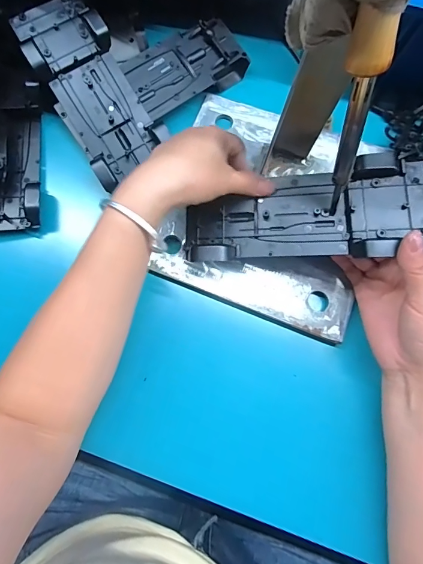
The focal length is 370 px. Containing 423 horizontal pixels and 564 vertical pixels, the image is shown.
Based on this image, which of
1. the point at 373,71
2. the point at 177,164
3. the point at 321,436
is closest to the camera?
the point at 373,71

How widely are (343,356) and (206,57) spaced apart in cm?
31.7

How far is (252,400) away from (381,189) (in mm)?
222

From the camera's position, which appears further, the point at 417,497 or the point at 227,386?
the point at 227,386

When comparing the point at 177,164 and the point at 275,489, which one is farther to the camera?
the point at 275,489

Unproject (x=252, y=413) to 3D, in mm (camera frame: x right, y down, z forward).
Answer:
(36, 121, 375)

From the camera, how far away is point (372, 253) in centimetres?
27.6

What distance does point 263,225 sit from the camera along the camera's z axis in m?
0.307

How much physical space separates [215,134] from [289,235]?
9.9 centimetres

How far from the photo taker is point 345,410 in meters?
0.352

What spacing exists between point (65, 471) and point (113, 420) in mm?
78

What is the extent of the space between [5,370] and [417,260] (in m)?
0.291

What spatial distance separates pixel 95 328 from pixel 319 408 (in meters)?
0.218

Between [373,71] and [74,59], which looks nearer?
[373,71]

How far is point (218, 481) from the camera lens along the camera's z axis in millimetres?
360

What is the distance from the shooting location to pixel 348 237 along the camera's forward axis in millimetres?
292

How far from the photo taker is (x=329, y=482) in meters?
0.344

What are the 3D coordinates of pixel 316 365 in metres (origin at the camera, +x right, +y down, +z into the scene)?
(0.095, 0.075, 0.370)

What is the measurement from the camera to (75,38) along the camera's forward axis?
1.051 ft

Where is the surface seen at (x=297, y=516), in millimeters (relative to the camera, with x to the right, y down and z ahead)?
(68, 190, 343)

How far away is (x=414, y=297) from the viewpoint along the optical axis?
270 millimetres

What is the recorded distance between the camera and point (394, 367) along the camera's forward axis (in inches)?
11.78

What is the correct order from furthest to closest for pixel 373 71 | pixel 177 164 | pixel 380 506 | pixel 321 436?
pixel 321 436
pixel 380 506
pixel 177 164
pixel 373 71
